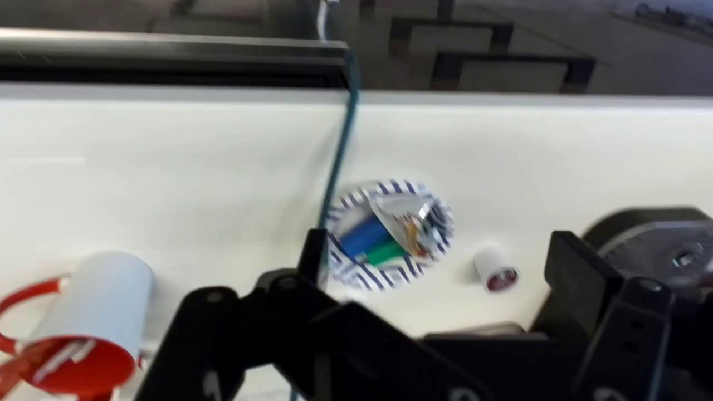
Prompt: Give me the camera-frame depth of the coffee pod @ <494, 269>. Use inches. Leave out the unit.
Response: 19.2

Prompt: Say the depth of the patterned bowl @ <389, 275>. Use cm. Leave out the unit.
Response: 48.0

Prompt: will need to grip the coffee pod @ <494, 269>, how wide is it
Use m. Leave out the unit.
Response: 0.039

